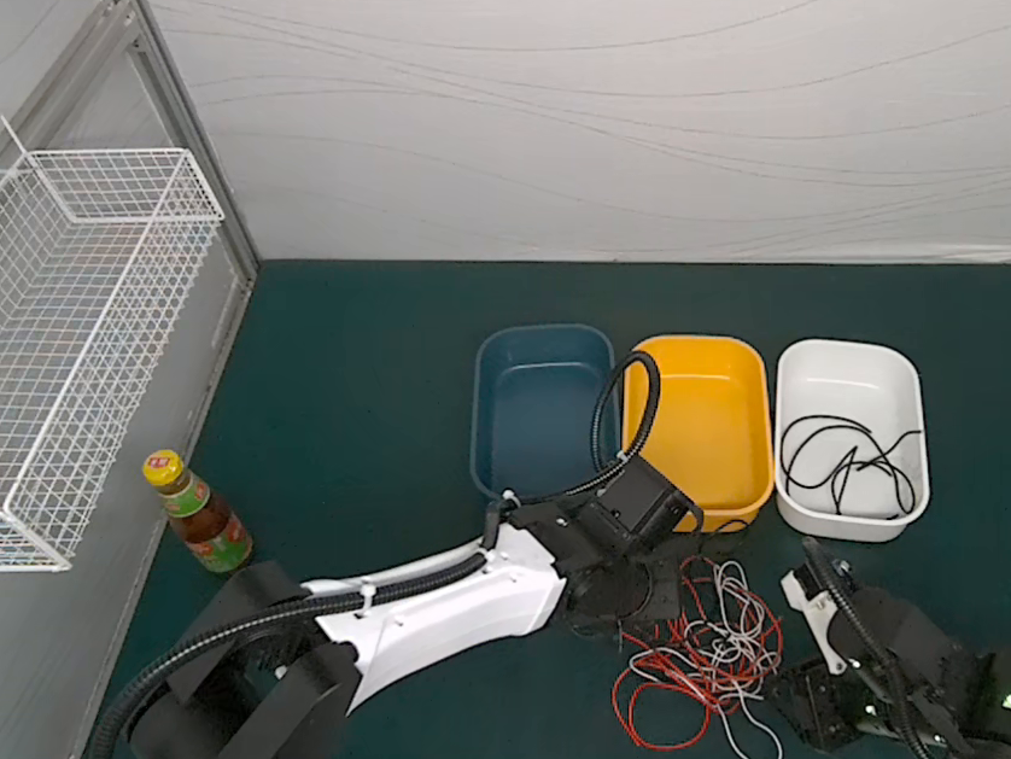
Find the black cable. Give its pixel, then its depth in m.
(893, 468), 1.018 m
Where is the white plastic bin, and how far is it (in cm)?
(852, 463), 100.5 cm
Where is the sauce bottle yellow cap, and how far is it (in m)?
(218, 541), 0.887 m
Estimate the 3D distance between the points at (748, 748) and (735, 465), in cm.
32.1
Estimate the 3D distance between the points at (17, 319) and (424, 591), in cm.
48.8
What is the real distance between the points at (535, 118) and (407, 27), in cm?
18.3
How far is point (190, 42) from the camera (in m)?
1.00
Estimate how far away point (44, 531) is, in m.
0.58
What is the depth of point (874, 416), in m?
1.08
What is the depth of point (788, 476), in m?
1.02
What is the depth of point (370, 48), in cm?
100.6
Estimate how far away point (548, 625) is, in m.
0.61
